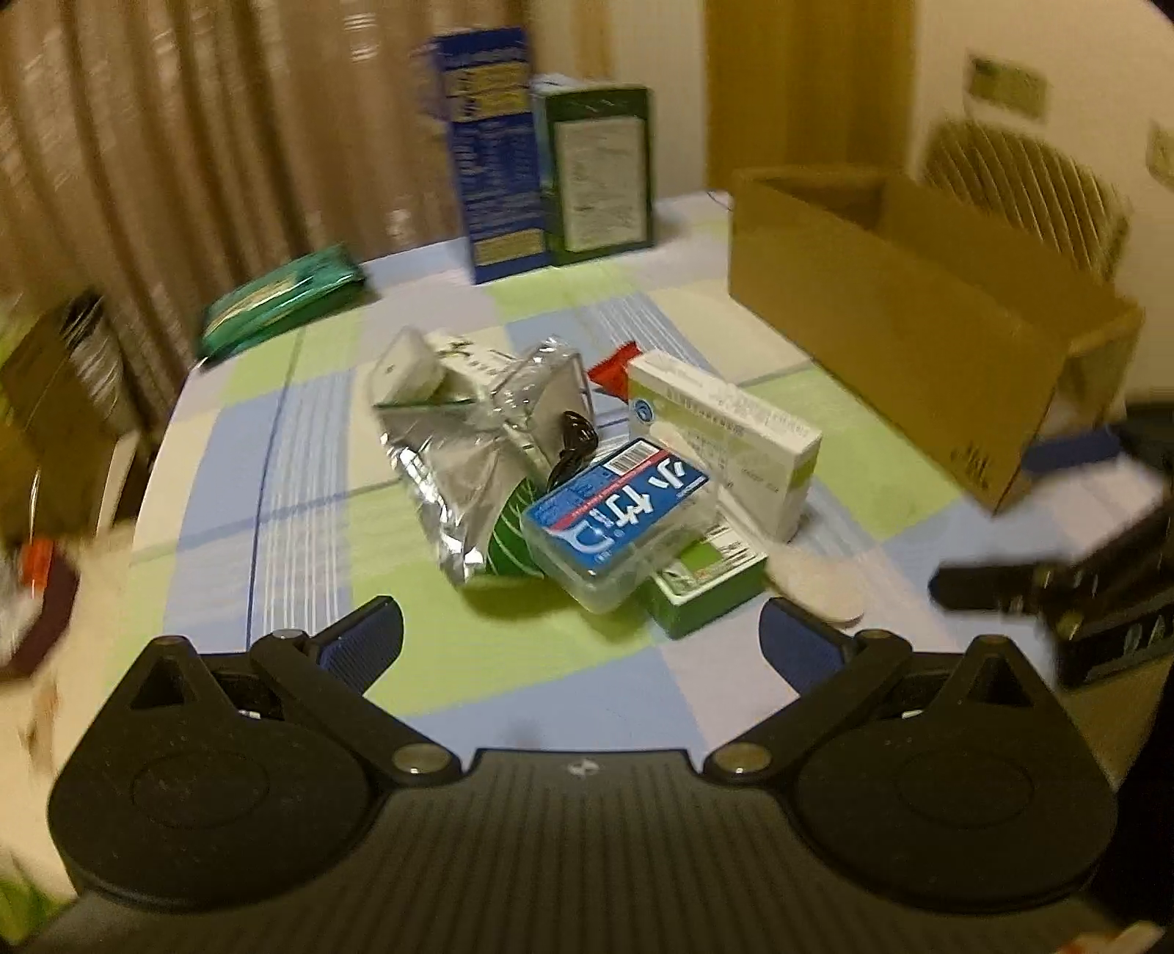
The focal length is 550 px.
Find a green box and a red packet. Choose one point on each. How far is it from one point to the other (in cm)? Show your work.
Green box: pixel (705, 588), depth: about 23.6 cm
Red packet: pixel (610, 371), depth: about 38.6 cm
Difference in the image plane: about 12.7 cm
Depth difference = 38.6 - 23.6 = 15.0 cm
Straight-line distance = sqrt(difference in the image plane^2 + depth difference^2) = sqrt(12.7^2 + 15.0^2) = 19.7 cm
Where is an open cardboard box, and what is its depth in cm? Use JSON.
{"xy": [903, 331], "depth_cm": 30.7}
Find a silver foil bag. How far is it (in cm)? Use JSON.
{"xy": [463, 456], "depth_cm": 30.2}
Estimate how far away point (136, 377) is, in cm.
114.8
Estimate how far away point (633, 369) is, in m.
0.31
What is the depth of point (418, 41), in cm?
100.7
